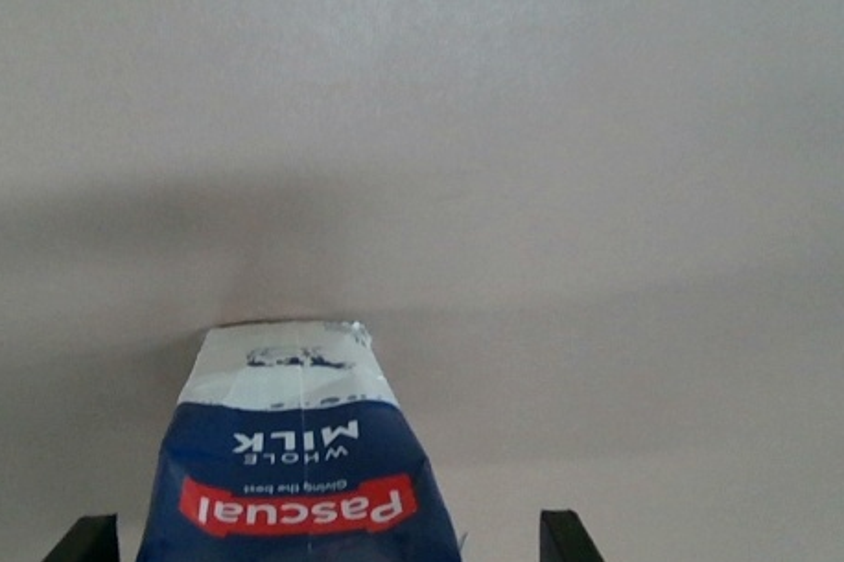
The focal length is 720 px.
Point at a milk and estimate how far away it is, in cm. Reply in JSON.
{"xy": [299, 548], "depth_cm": 14.8}
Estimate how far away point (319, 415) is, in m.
0.214
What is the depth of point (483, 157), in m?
0.319
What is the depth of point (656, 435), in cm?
36.1
